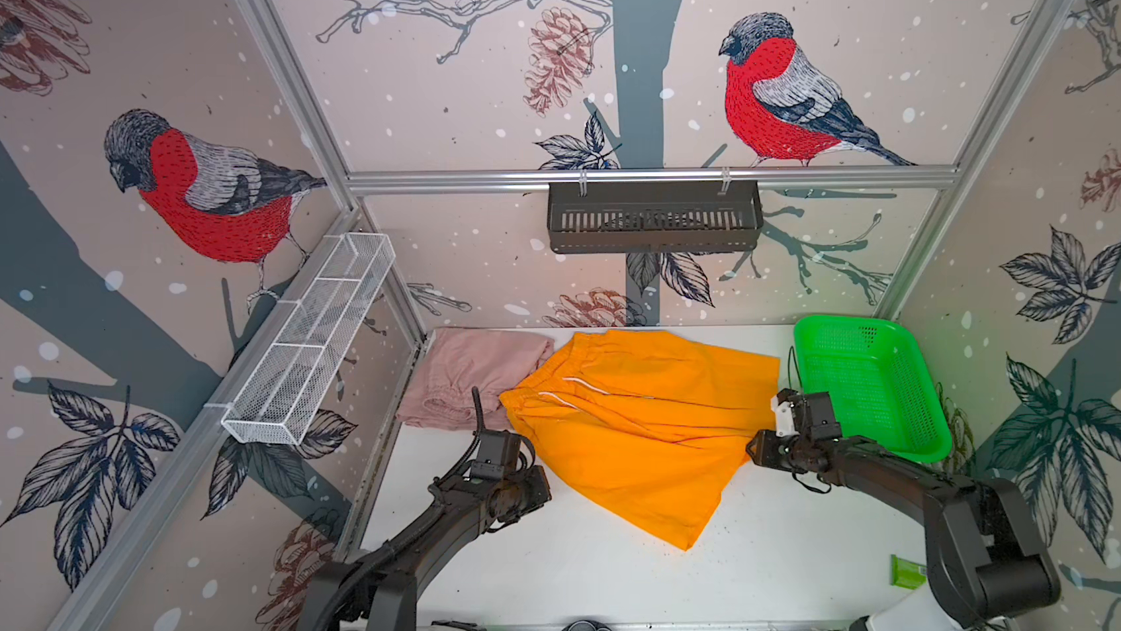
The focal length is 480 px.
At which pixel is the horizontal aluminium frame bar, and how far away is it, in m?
(562, 181), 0.916 m
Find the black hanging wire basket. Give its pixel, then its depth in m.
(608, 217), 1.076 m
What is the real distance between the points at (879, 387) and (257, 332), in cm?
120.7
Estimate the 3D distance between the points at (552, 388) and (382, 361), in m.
0.413
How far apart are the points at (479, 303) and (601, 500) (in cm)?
59.9
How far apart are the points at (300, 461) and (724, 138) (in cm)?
97.0
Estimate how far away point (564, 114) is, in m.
0.882
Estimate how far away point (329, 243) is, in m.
0.889
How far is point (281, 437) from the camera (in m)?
0.651
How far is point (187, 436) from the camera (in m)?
0.607
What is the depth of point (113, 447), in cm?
53.8
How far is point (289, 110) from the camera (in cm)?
81.7
